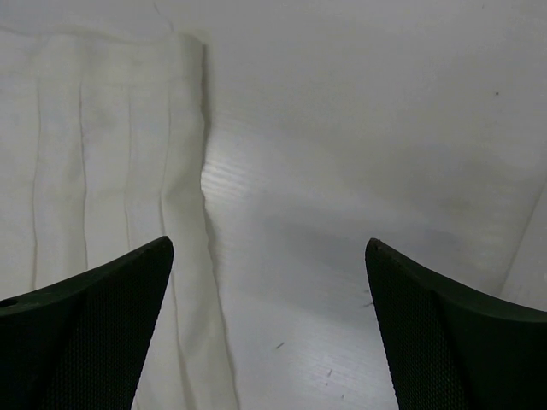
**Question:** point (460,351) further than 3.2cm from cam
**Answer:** yes

